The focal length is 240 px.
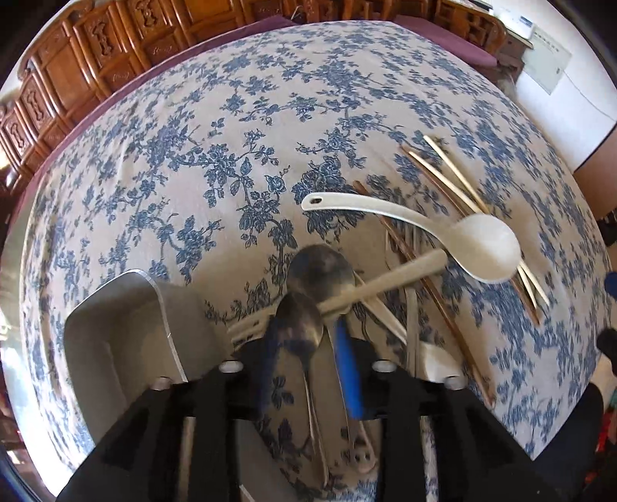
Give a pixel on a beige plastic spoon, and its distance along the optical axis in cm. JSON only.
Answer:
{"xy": [386, 282], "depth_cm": 14.8}

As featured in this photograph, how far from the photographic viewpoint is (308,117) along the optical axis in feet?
0.677

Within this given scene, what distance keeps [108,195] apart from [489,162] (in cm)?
43.8

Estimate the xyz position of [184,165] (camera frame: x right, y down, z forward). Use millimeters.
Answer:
(-124, -97, 200)

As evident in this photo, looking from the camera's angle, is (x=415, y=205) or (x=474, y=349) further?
(x=415, y=205)

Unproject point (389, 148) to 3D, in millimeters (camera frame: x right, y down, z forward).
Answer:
(74, -104, 190)

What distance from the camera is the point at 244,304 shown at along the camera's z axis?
157mm

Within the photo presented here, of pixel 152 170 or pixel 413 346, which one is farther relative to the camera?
pixel 152 170

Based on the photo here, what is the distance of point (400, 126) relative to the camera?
0.199 metres

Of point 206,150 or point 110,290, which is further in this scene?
point 206,150

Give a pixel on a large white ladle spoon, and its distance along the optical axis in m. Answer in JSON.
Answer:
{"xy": [486, 247], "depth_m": 0.146}

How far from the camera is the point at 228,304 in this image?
0.518 feet

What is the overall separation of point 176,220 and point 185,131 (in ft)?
0.410

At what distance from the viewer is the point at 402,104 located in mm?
211

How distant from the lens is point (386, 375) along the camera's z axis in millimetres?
70

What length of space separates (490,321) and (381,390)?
0.140 metres

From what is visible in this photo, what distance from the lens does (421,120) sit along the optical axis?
0.663 feet

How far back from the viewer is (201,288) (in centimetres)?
16.3

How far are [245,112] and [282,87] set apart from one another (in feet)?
0.198

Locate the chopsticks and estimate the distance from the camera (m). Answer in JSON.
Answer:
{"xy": [445, 182], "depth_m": 0.171}
